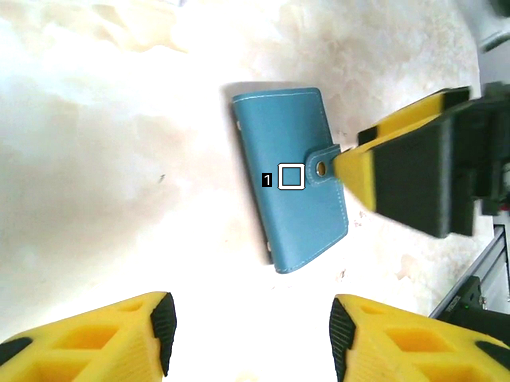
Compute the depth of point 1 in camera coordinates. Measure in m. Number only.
0.185
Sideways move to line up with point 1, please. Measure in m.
0.023 right
